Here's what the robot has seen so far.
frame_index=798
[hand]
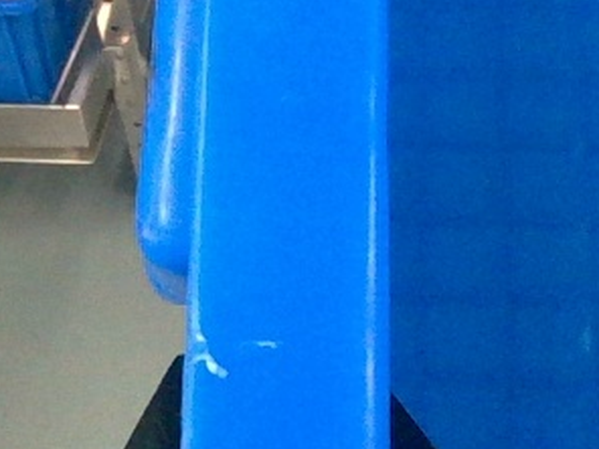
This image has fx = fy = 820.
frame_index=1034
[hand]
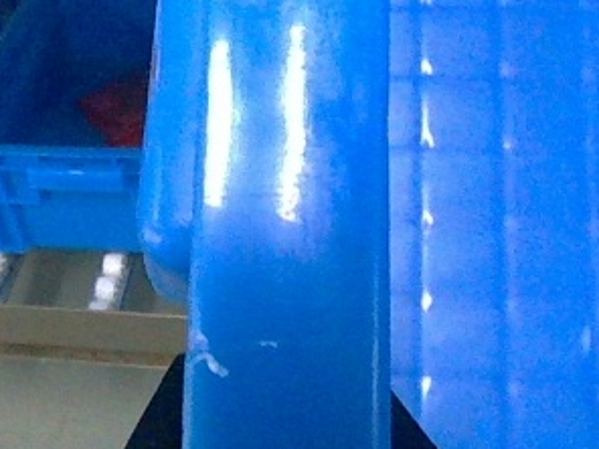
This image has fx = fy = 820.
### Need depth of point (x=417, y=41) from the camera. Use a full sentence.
The photo places point (x=417, y=41) at a depth of 9.2 in.

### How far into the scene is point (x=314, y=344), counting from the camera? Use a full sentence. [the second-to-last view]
From where the picture was taken, point (x=314, y=344) is about 2.5 in away.

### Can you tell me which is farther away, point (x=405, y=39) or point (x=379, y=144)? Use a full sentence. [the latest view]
Of point (x=405, y=39) and point (x=379, y=144), the one with the larger depth is point (x=405, y=39).

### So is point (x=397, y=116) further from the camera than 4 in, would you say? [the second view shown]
Yes

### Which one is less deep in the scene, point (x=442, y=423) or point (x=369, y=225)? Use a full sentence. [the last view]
Comparing how far point (x=442, y=423) and point (x=369, y=225) are from the camera, the nearer is point (x=369, y=225).

